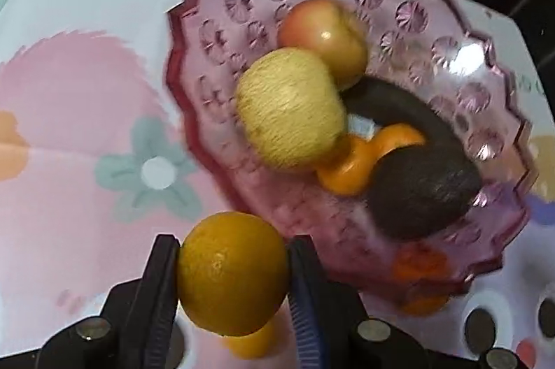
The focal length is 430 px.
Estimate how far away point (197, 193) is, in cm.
26.8
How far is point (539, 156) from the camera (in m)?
0.37
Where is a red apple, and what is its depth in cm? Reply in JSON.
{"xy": [324, 34], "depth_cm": 26.3}
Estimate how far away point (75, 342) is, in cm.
7.3
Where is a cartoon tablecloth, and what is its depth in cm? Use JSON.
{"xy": [61, 100], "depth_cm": 27.2}
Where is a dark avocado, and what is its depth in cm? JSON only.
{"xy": [422, 188], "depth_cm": 20.7}
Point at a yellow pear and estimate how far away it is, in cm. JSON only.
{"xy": [289, 109], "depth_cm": 22.4}
